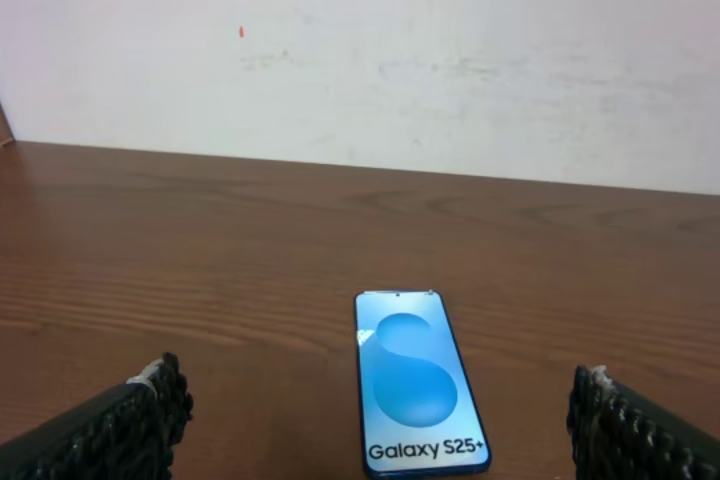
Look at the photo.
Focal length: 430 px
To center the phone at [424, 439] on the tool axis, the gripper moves 1.0in right and 5.8in down.
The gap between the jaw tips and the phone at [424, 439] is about 7.3in.
